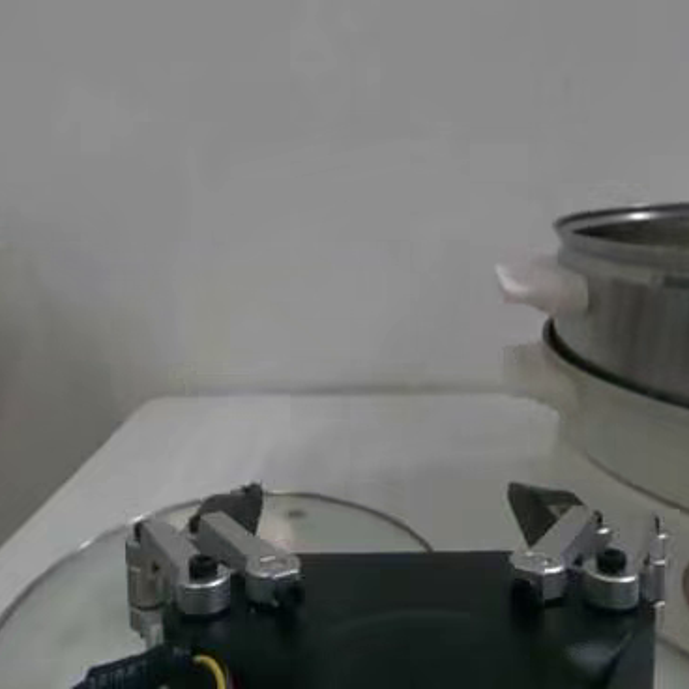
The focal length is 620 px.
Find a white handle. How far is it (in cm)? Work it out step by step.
Position in the image: (540, 285)
Opposite edges: (500, 286), (585, 286)
Size in the image = 585 - 500 = 85 px
True size ≈ 4.5 cm
Distance from the camera = focal length * true size / size in the image = 620 * 4.5 / 85 = 32.8 cm
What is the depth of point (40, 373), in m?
0.745
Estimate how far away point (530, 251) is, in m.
0.662
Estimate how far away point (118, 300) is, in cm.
71.1
